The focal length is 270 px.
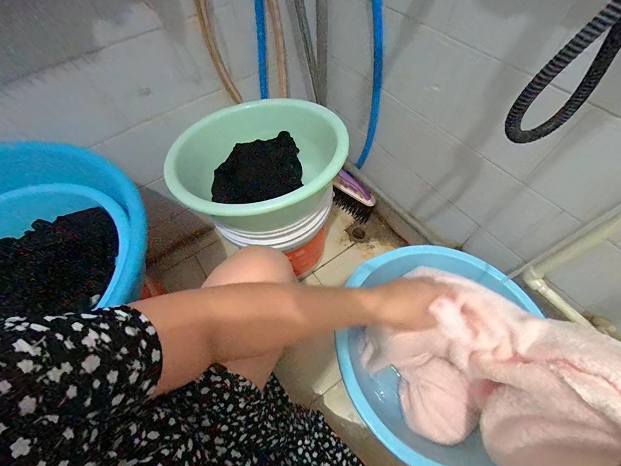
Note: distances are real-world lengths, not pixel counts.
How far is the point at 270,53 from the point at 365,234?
606 millimetres

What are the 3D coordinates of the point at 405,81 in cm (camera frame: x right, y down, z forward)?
(19.6, -31.2, 56.3)

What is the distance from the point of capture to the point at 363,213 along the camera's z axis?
98.1 centimetres

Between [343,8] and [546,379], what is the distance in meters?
0.774

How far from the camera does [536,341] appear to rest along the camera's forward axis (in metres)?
0.345

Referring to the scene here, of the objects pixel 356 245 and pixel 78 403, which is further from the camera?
pixel 356 245

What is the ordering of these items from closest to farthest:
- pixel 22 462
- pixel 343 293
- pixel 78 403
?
pixel 22 462 < pixel 78 403 < pixel 343 293

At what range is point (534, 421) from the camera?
33.7 centimetres

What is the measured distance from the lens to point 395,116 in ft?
2.121

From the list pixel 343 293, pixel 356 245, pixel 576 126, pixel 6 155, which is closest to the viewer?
pixel 343 293

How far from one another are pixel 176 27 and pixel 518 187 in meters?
0.698

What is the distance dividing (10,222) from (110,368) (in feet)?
1.759

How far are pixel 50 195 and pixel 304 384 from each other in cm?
71.1

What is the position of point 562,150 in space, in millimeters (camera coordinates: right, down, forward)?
(366, -120, 396)

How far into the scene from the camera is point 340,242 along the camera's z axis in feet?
3.128

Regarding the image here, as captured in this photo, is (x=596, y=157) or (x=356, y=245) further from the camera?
(x=356, y=245)

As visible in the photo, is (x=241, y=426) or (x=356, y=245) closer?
(x=241, y=426)

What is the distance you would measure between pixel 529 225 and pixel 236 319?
537 mm

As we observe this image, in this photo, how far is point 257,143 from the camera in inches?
24.17

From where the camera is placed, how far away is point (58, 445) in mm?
164

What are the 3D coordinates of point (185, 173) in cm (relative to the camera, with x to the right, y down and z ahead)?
(-25.1, -11.9, 54.7)

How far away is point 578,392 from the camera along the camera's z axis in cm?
27.3

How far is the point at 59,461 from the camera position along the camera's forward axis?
16.1 centimetres
